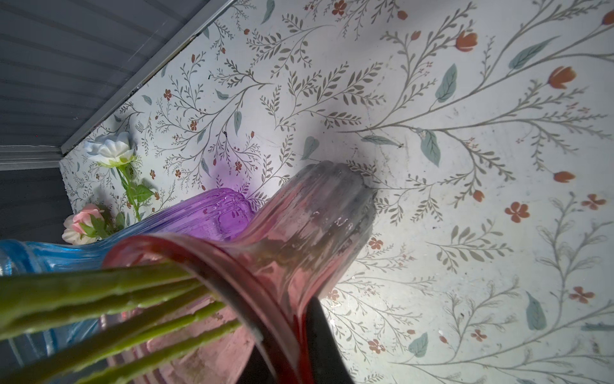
**Question:** Which is further off, point x=98, y=132 or point x=373, y=208?
**Answer:** point x=98, y=132

**Question:** Work out how far point x=405, y=233 is from the camera's viewpoint. In millimeters, please. Just the number.
**Answer:** 237

**Question:** Would you say point x=484, y=240 lies more than 110mm from where the camera is? (yes/no)
**Answer:** Yes

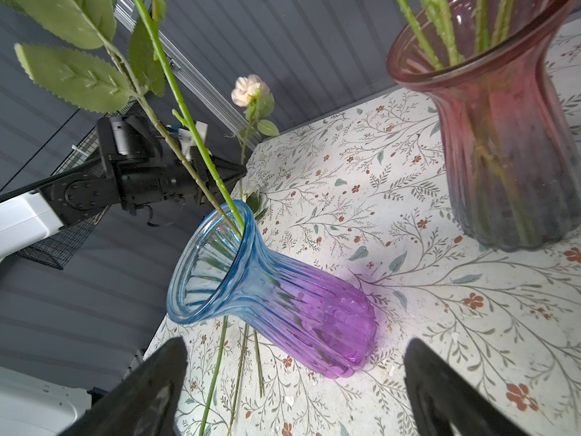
**Question:** Which is further off, point x=387, y=335 or point x=506, y=193?
**Answer:** point x=387, y=335

**Question:** Work out how far point x=367, y=28 is from the camera's viewpoint. In millimeters, please. Just the number.
**Answer:** 478

**Question:** Would you say point x=202, y=252 lies more than 200mm from where the camera is? (yes/no)
**Answer:** Yes

